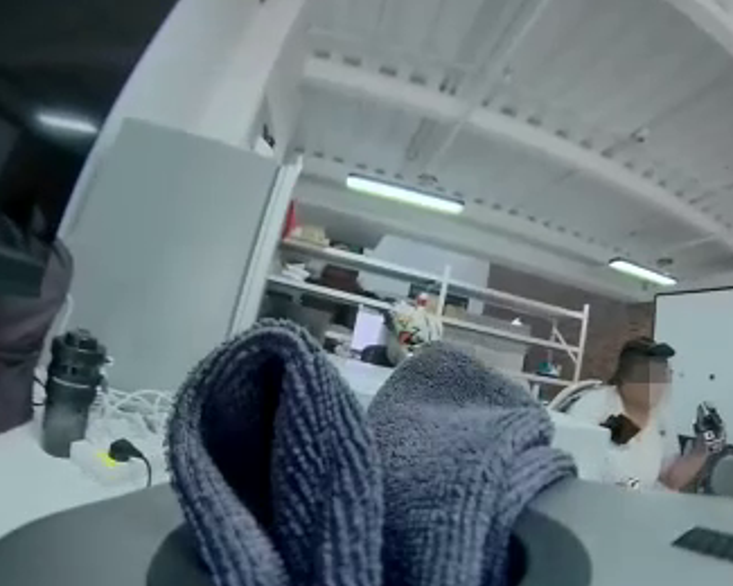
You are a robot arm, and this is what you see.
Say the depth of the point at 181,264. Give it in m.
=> around 0.84m
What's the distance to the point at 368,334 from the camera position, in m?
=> around 3.14m
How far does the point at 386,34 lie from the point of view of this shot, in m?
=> around 1.88m
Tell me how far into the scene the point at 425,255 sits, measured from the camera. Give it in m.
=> around 4.64m
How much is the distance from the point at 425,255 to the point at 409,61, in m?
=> around 2.82m
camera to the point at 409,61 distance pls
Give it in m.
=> around 2.10m
